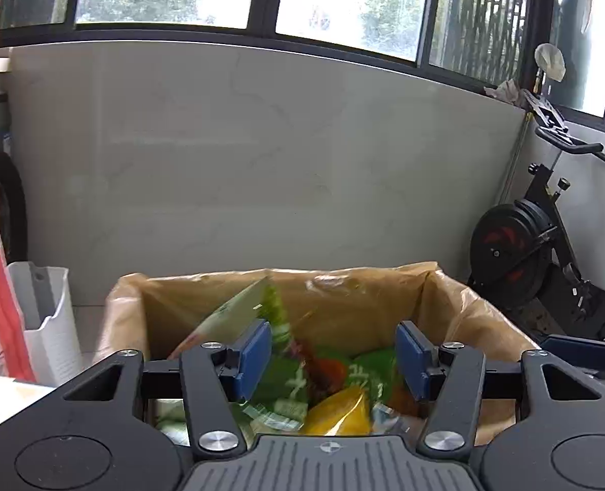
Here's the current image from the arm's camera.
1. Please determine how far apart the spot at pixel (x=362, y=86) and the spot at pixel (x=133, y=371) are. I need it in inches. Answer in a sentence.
Between the spot at pixel (x=362, y=86) and the spot at pixel (x=133, y=371), the distance is 56.1 in.
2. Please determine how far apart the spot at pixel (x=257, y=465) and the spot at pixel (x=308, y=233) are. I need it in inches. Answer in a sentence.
Between the spot at pixel (x=257, y=465) and the spot at pixel (x=308, y=233), the distance is 58.1 in.
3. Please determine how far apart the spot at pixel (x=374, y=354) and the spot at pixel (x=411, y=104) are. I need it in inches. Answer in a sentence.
Between the spot at pixel (x=374, y=354) and the spot at pixel (x=411, y=104), the distance is 52.5 in.
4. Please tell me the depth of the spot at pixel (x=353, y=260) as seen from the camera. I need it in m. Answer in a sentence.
From the lens, the spot at pixel (x=353, y=260) is about 1.657 m away.
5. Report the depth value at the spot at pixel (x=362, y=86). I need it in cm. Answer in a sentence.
The estimated depth of the spot at pixel (x=362, y=86) from the camera is 134.1 cm.
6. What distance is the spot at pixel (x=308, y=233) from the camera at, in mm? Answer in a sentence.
The z-distance from the camera to the spot at pixel (x=308, y=233) is 1529 mm.
